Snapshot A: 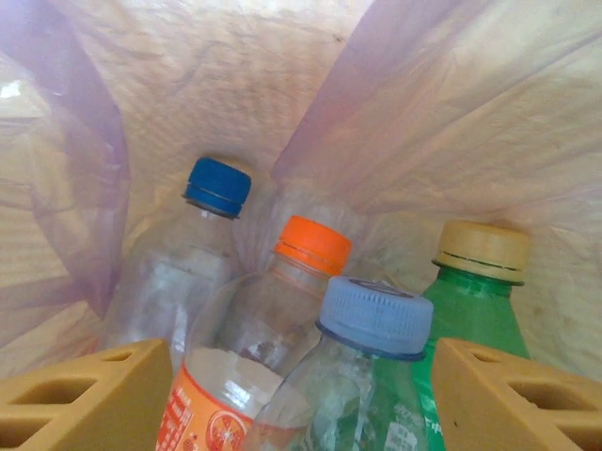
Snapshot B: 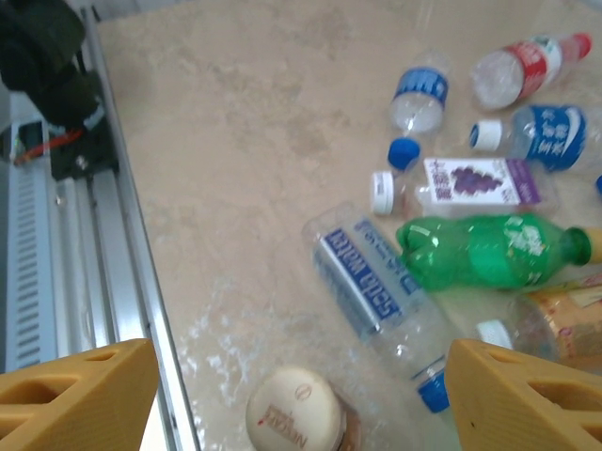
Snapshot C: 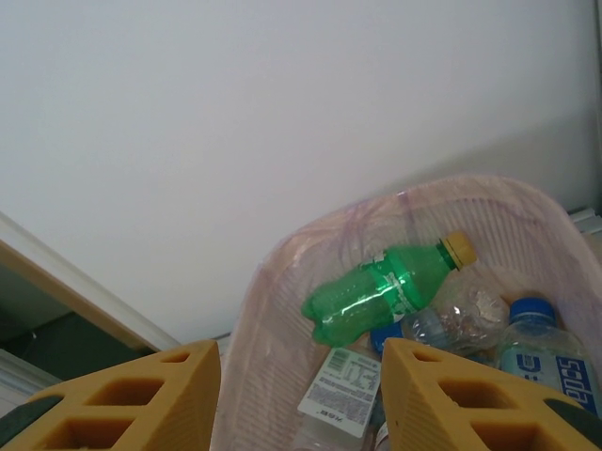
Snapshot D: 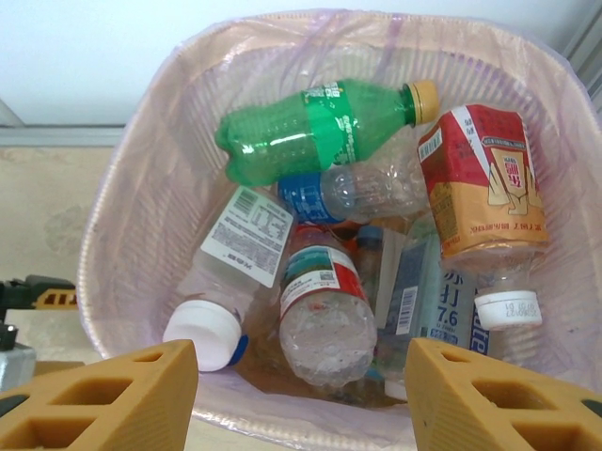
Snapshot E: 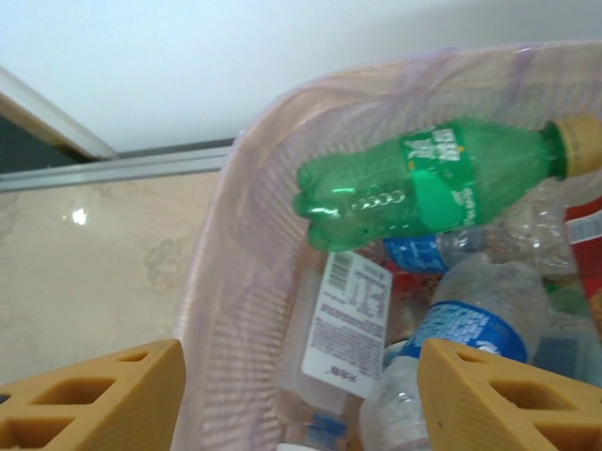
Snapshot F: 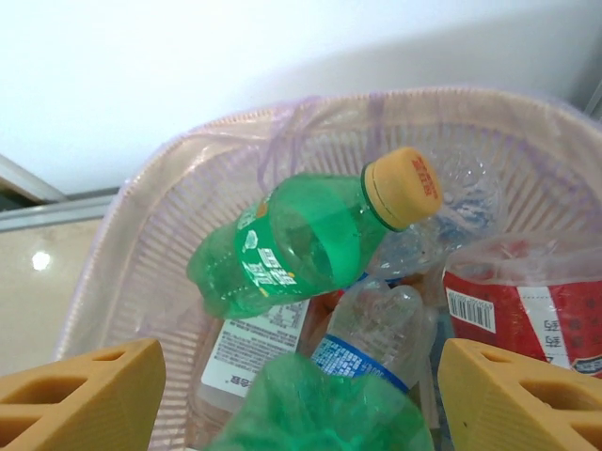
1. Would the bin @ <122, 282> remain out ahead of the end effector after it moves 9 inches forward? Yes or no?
No
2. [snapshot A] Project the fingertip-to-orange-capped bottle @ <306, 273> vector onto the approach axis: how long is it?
Approximately 2.3 inches
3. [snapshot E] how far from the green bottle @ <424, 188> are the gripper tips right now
Approximately 5.0 inches
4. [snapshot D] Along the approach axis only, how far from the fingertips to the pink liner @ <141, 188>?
Approximately 5.1 inches
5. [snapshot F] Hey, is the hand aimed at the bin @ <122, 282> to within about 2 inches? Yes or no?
No
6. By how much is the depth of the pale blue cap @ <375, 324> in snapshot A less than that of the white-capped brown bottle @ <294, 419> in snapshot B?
0.9 inches
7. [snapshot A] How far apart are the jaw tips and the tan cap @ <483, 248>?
Approximately 3.0 inches
